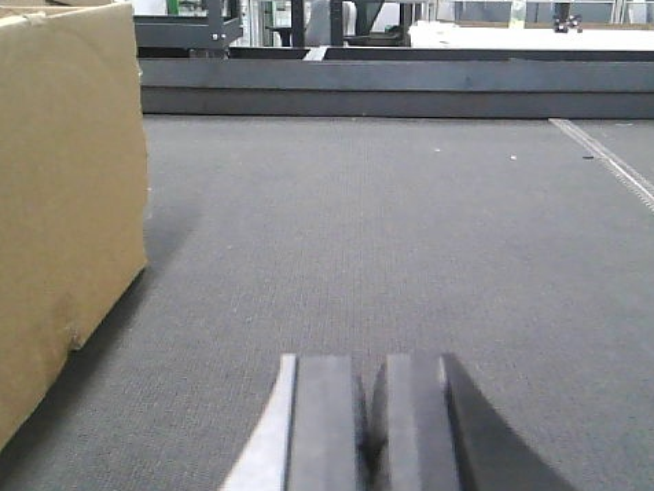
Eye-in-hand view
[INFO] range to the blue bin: not visible
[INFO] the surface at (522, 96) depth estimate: 93 cm
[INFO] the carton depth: 33 cm
